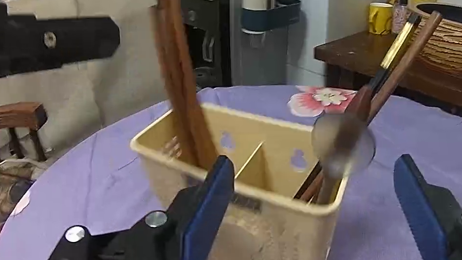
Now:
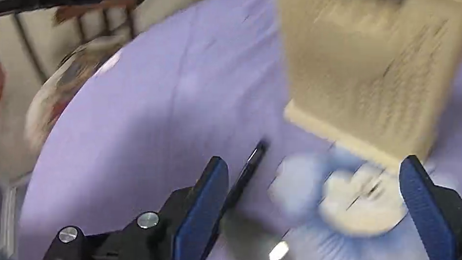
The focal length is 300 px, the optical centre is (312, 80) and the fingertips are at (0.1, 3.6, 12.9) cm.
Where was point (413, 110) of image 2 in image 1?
out of view
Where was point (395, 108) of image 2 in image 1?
out of view
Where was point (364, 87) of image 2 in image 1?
[246, 257]
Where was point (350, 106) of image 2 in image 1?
out of view
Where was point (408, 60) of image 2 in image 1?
[275, 245]
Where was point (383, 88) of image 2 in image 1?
[262, 259]
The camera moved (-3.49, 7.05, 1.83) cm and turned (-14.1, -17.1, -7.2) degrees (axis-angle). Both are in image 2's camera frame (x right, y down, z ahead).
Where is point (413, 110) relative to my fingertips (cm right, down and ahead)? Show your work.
Same point in image 1: out of view, so can't triangulate
Depth by eye ≈ 18.5 cm
Right of the camera ≈ 6.5 cm
Down from the camera ≈ 1.9 cm
Offset = (right, down, depth) − fingertips = (6.5, 1.9, 18.5) − (0.1, 3.6, 12.9) = (6.4, -1.7, 5.6) cm
Between the fingers? no
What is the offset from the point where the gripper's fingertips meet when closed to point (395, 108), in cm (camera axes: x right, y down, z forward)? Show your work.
Same point in image 1: out of view, so can't triangulate
Depth by eye ≈ 19.3 cm
Right of the camera ≈ 5.5 cm
Down from the camera ≈ 1.8 cm
Offset = (right, down, depth) − fingertips = (5.5, 1.8, 19.3) − (0.1, 3.6, 12.9) = (5.4, -1.8, 6.4) cm
Between the fingers? no
